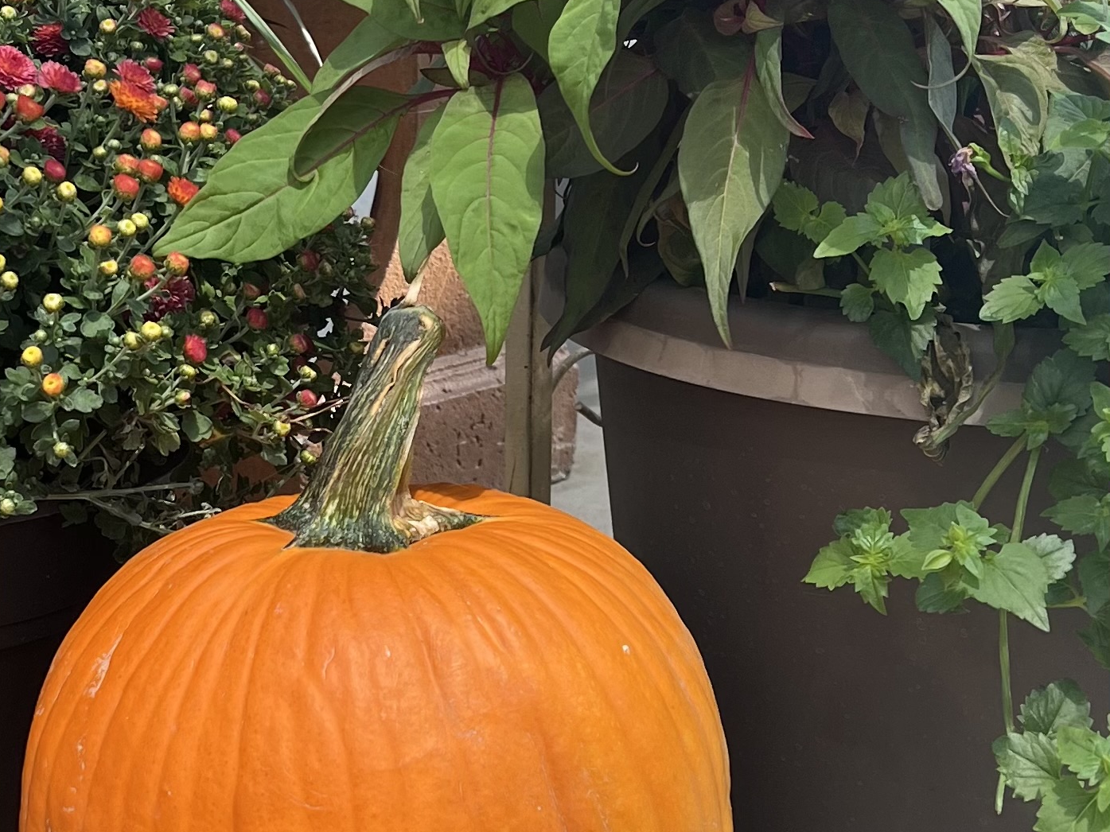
(1) is the pumpkin stem located at (375,452) closer than 9 feet to the camera
True or false?
Solution: true
(2) I wonder if the spot at (233,791) is further away from the camera than the spot at (223,284). True or false?
Solution: false
(3) Tell me the distance between the camera and the green pointed leaf located at (490,192). Measure in feet. No need to be exact.
Solution: about 4 feet
(4) Tell me how far into the scene the spot at (648,266) sits, measured from the camera. Measure in feet. No need to be exact.
Solution: about 4 feet
